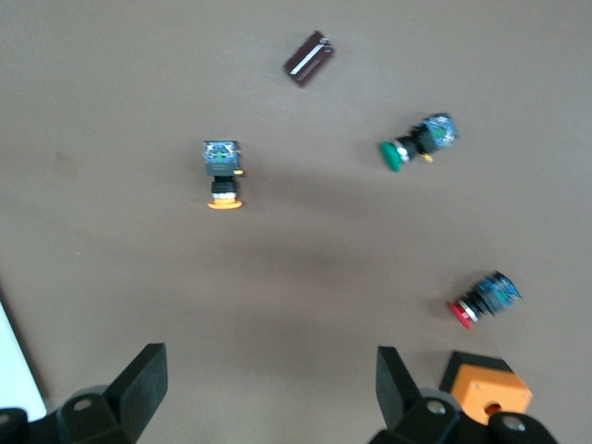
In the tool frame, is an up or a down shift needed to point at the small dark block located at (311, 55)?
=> up
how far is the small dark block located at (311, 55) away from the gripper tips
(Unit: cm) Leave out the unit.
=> 32.0
